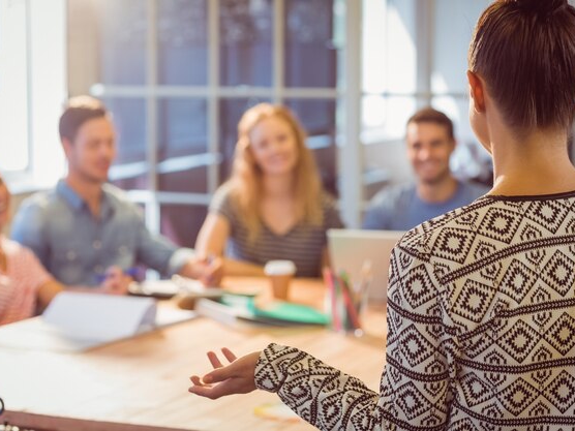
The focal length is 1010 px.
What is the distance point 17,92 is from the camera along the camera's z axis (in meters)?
5.07

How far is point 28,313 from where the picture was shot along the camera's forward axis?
3.33 meters

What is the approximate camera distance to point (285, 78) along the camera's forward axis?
4.85 metres

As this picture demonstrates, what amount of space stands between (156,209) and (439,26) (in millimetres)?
1753

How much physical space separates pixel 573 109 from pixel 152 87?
3971mm

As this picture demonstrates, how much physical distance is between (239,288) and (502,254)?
226 cm

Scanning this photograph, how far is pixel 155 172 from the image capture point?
5241 millimetres

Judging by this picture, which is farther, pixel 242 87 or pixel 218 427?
pixel 242 87

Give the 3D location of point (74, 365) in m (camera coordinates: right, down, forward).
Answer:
(-0.53, 0.37, 2.52)

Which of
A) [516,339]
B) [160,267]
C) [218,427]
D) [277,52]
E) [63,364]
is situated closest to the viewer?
[516,339]

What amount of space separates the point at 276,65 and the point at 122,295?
194 cm

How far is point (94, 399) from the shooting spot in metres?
2.21

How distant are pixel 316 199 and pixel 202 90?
120 cm

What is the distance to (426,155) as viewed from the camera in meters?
4.01

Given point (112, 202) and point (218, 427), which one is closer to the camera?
point (218, 427)

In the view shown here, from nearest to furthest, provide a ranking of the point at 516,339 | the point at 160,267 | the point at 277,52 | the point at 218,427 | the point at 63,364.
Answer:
the point at 516,339
the point at 218,427
the point at 63,364
the point at 160,267
the point at 277,52

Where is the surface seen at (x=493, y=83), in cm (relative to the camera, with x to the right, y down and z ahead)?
(27, -17, 133)

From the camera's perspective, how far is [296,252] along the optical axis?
4074mm

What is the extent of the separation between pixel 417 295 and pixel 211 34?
12.5 feet

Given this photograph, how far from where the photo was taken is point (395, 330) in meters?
1.35

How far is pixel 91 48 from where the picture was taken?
5.25m

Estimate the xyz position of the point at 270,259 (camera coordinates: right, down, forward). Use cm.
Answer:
(-7, 18, 410)

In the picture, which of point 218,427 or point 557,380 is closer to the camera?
point 557,380
